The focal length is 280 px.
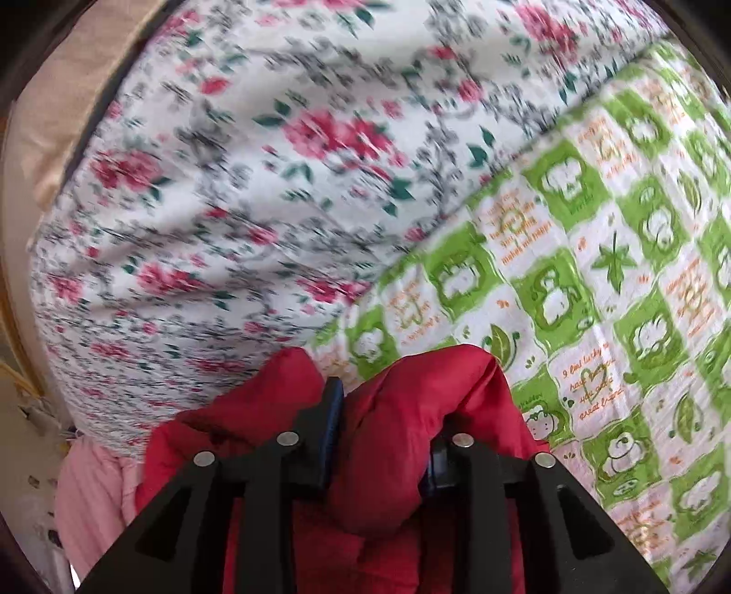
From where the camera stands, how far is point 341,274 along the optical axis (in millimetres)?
200

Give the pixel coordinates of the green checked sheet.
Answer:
(617, 283)

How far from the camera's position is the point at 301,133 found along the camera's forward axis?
119mm

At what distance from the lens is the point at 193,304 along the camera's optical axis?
189 mm

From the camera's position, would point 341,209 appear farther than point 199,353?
No

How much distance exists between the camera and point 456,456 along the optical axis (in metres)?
0.073

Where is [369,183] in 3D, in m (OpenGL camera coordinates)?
(-0.001, 0.071, -0.145)

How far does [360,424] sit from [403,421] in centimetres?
1.6

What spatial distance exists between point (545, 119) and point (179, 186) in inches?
8.96

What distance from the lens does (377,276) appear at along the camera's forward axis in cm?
20.2

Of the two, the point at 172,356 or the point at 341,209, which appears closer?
the point at 341,209

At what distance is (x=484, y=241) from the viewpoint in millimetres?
146

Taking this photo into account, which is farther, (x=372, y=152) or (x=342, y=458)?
(x=372, y=152)

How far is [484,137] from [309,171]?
0.103 m

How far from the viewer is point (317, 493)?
2.59 inches

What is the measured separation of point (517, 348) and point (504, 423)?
54 mm

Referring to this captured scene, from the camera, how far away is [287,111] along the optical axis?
0.356 ft

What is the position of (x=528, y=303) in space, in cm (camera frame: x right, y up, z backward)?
(8.3, 0.5, -13.1)
